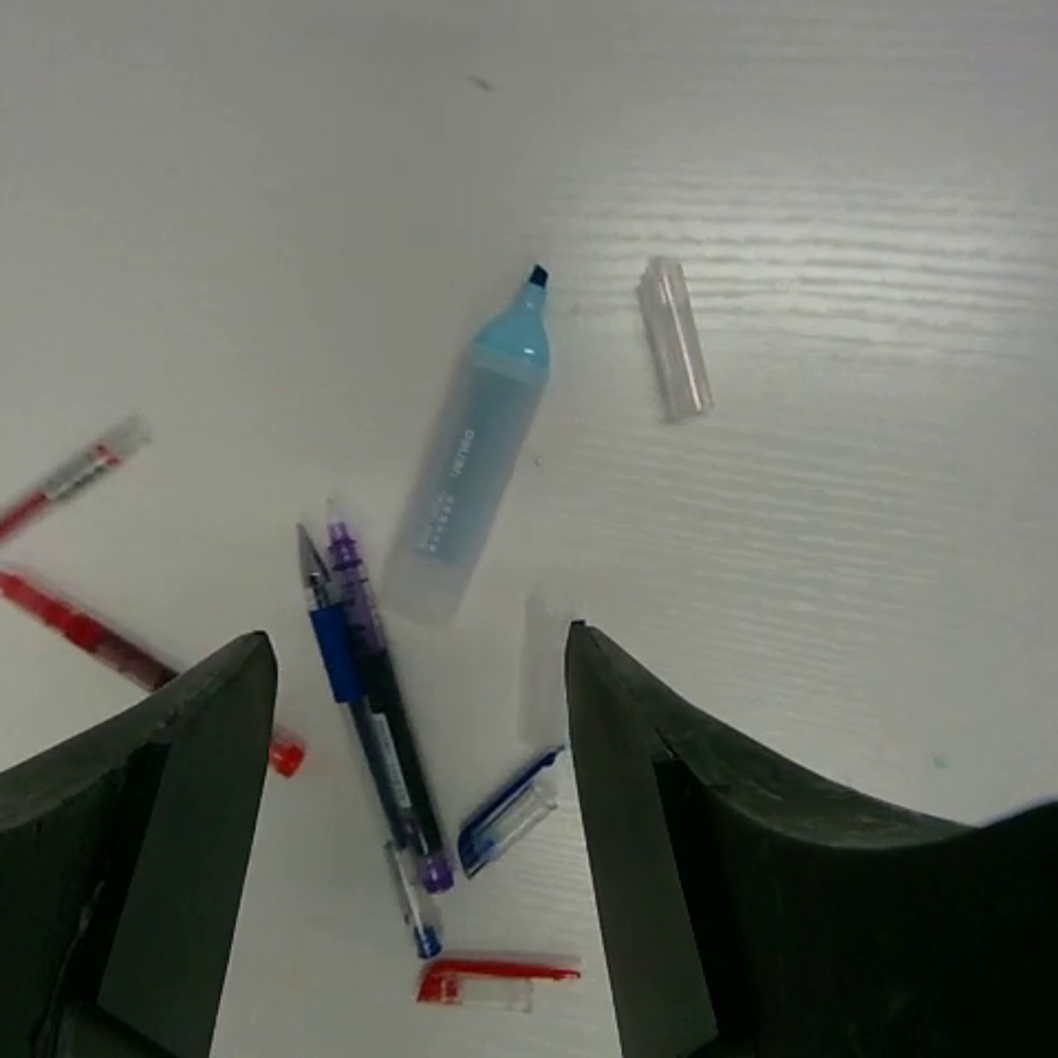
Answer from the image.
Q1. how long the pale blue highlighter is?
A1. 0.108 m.

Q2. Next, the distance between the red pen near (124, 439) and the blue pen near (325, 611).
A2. 0.085 m.

